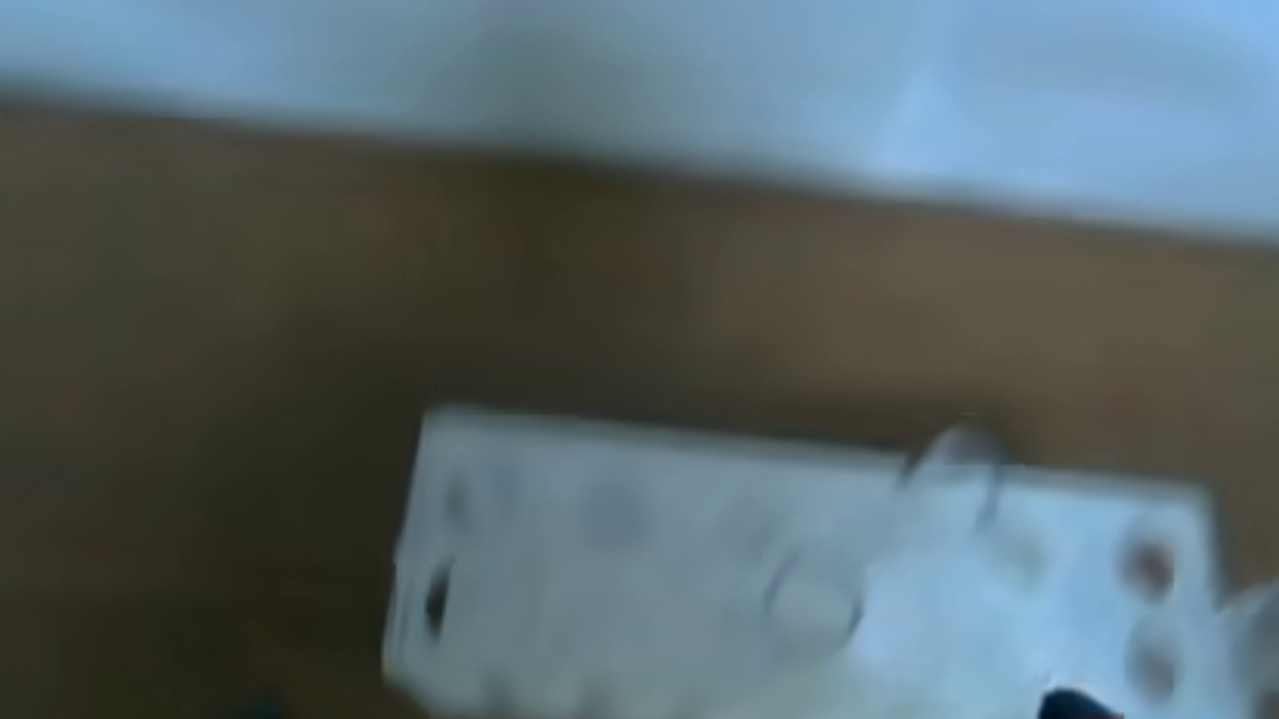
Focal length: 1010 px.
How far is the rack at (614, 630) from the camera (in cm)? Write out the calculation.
True size ≈ 18.7 cm
Edge pixels: (398, 556), (1233, 642)
Apparent size = sqrt((1233 - 398)^2 + (642 - 556)^2) = 839 px
Distance from the camera = focal length * true size / apparent size = 1010 * 18.7 / 839 = 22.5 cm
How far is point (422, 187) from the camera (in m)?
0.354
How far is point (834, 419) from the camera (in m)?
0.333
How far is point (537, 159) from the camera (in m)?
0.364
